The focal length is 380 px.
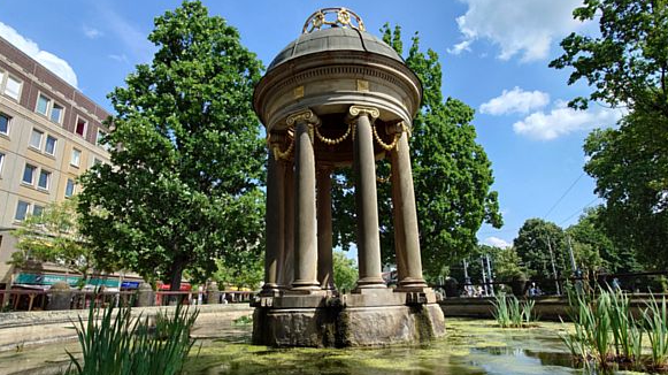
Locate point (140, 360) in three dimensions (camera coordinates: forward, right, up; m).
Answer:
(2.67, -1.35, -1.21)

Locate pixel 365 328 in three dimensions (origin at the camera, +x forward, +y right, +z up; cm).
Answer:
(672, 55, -249)

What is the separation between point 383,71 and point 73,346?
9.30m

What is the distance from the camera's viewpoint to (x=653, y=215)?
29831 mm

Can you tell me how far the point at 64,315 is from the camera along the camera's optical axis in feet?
34.0

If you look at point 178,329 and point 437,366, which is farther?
point 437,366

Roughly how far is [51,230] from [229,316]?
1952 cm

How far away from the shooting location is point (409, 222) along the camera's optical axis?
8639 millimetres

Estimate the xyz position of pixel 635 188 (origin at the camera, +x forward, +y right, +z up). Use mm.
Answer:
(29778, 23697, -41)

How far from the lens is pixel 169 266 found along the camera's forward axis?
16482 millimetres

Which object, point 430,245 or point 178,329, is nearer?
point 178,329

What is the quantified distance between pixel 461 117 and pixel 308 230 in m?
16.0

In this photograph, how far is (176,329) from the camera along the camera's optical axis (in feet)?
10.6

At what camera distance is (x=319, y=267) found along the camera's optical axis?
34.7 ft

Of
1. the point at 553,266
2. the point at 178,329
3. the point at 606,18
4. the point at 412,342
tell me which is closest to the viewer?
the point at 178,329

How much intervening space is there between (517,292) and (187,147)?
14.6 m

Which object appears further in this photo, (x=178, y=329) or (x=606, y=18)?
(x=606, y=18)

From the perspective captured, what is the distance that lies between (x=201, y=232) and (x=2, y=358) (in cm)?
914

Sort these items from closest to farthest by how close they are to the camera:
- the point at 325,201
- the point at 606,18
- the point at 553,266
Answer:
the point at 325,201 < the point at 606,18 < the point at 553,266

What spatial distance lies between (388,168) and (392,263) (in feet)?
20.8

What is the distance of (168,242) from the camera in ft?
51.3

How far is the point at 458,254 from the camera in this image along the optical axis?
63.7ft

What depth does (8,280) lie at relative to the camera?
28.8 m
